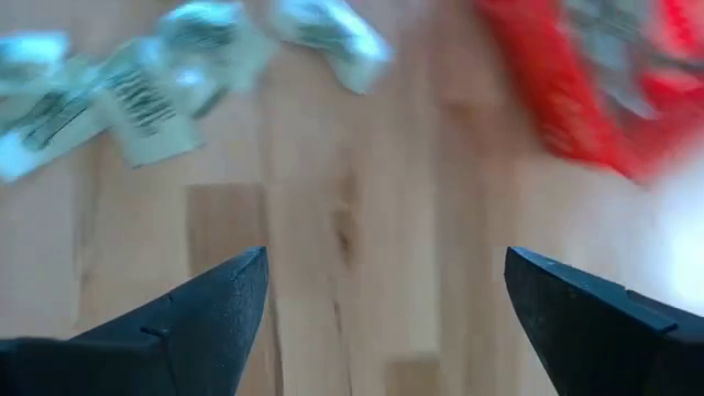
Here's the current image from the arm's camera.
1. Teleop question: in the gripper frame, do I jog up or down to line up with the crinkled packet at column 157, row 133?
up
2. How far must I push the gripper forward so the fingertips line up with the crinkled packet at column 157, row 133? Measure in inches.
3.1 inches
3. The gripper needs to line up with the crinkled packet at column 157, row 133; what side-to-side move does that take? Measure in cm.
left 10.9 centimetres
